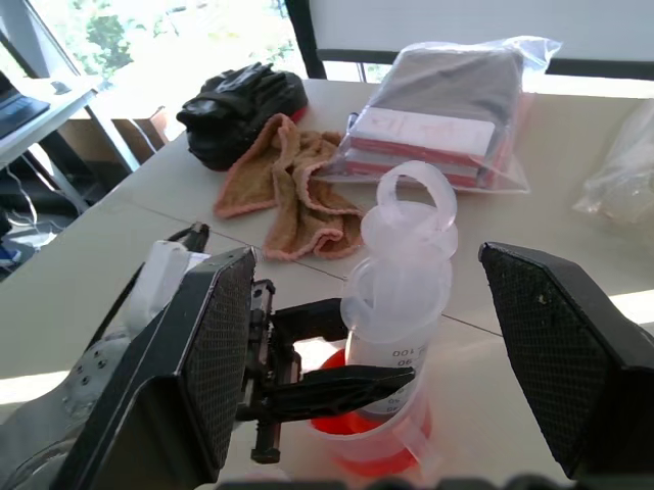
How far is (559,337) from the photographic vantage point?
0.228ft

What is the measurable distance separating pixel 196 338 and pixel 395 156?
17.14 inches

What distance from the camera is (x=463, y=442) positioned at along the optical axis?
294 millimetres

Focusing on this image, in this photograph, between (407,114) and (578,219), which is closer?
(578,219)

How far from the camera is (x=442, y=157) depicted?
436 mm

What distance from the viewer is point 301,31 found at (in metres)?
1.01

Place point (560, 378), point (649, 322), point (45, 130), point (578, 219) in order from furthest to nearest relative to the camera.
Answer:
point (45, 130), point (578, 219), point (649, 322), point (560, 378)

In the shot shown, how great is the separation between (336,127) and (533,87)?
279mm

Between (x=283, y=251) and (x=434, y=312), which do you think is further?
(x=283, y=251)

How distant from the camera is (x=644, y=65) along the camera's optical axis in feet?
2.20

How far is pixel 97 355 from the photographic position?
0.760ft

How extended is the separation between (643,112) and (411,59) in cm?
29.7

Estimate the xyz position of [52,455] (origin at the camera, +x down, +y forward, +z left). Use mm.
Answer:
(110, 204, 139)

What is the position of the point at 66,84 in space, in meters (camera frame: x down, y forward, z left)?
(-0.517, 1.287, 0.830)

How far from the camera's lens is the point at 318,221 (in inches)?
18.65

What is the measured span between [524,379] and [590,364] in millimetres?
20

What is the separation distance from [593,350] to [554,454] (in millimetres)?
23

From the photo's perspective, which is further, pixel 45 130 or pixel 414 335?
pixel 45 130

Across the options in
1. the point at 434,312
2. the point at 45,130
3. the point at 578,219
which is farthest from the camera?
the point at 45,130

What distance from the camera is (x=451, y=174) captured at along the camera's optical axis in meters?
0.43

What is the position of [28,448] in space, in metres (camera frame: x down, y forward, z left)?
(0.107, 0.206, 0.153)

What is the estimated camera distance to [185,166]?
2.203ft

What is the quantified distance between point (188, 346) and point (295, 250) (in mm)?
409
